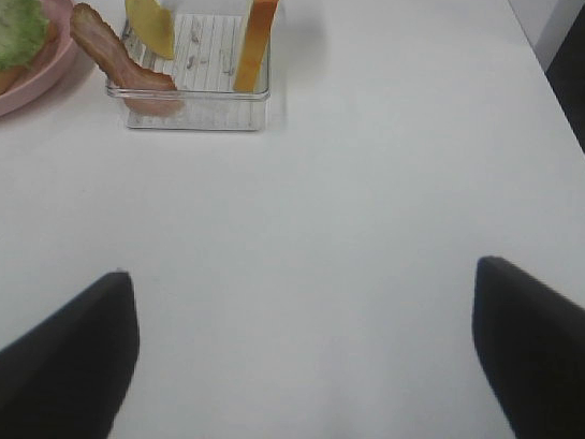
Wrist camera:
If the plate at (x=53, y=62) moves to the left, does it get farther from the gripper? True or false?
true
Moving 200 mm along the pointing direction, do the gripper's fingertips undershoot the plate at (x=53, y=62)? True or false?
true
